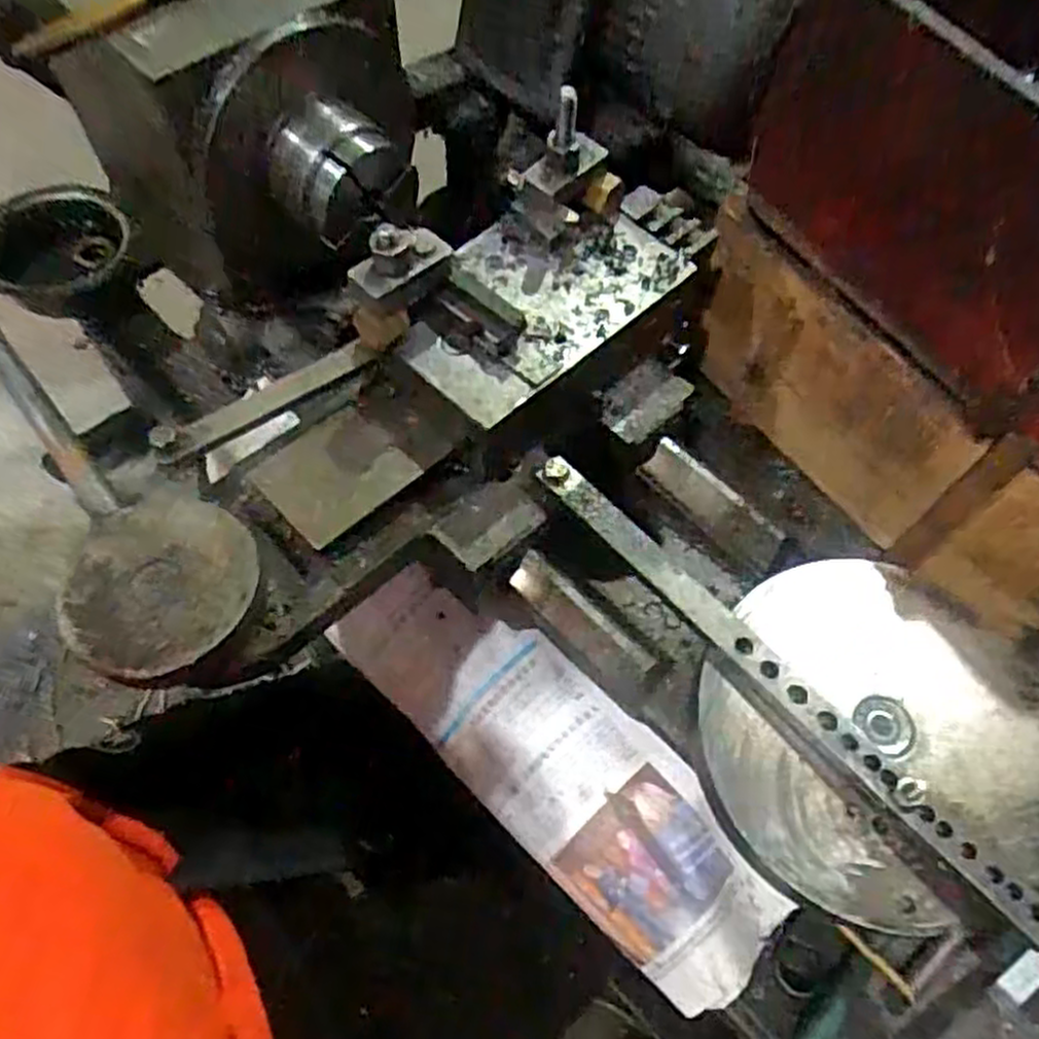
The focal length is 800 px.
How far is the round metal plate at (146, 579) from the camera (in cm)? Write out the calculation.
Opposite edges: (60, 590), (258, 590)
Actual span ≈ 10.2 cm
Span in the image = 258 - 60 = 198 px
Depth = focal length × actual span / span in the image = 800 × 10.2 / 198 = 41.2 cm
